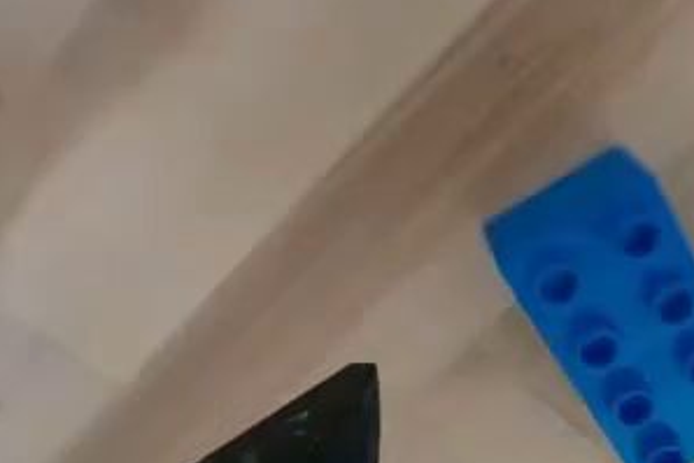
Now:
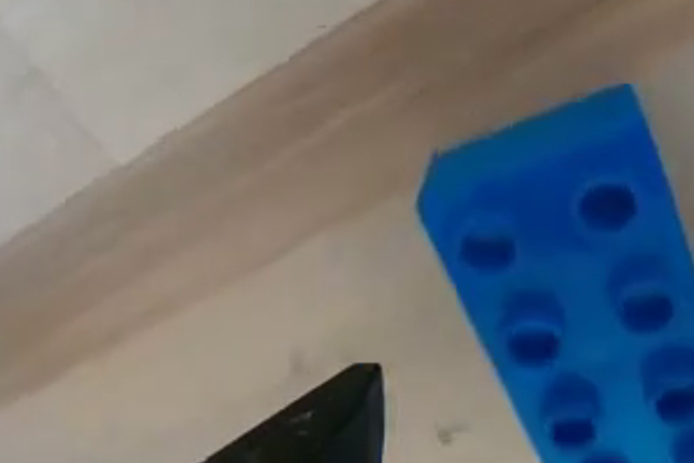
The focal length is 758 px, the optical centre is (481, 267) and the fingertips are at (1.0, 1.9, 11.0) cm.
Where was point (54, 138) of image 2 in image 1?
[73, 382]
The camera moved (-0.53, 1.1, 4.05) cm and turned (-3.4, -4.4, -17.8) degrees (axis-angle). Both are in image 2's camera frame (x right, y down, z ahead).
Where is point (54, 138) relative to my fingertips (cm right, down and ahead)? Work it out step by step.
Match in image 1: (73, 382)
Lens distortion: small
Corrected for the turn = (73, 382) rotated by (3.4, 4.4, 17.8) degrees = (137, 218)
Parallax in x = 137 - 54 = 83 px
Pixels from centre = 137 - 481 = -344 px
Depth = (focal length × move right - pixels from centre × move ahead) / parallax = (758 × (-0.53) - (-344) × 4.05) / 83 = (-401.74 - (-1393.2)) / 83 = 991.46 / 83 = 11.9 cm
Right of the camera = (x - centre x) × depth / focal length = (54 - 481) × 11.9 / 758 = -6.7 cm
Down from the camera = (y - centre y) × depth / focal length = (138 - 267) × 11.9 / 758 = -2.0 cm
From the fingertips = (right, down, depth) - fingertips = (-6.7, -2.0, 11.9) - (1.0, 1.9, 11.0) = (-7.7, -3.9, 0.9) cm
Between the fingers? no
